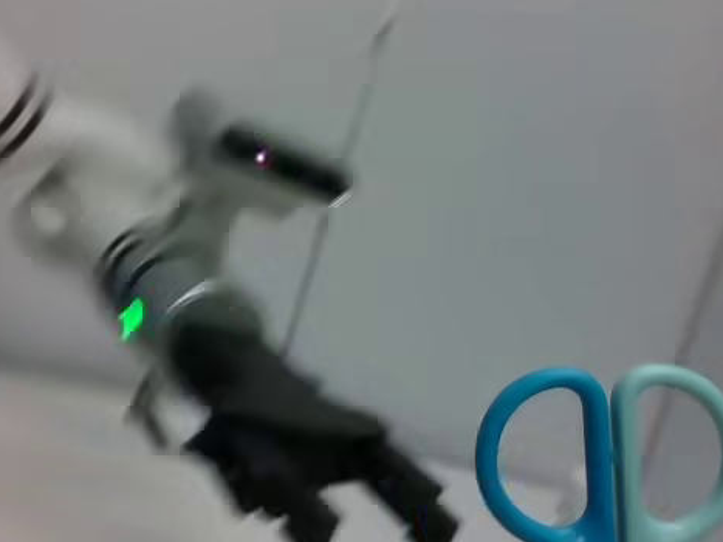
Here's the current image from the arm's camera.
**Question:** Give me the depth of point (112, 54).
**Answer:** 76.6 cm

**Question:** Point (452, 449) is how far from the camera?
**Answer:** 87.6 cm

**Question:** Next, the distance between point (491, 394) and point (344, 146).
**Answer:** 27.6 cm

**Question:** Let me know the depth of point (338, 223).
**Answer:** 84.9 cm

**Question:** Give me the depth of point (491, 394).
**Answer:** 89.6 cm

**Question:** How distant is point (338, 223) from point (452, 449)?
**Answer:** 23.6 cm

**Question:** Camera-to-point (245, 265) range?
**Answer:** 85.0 cm

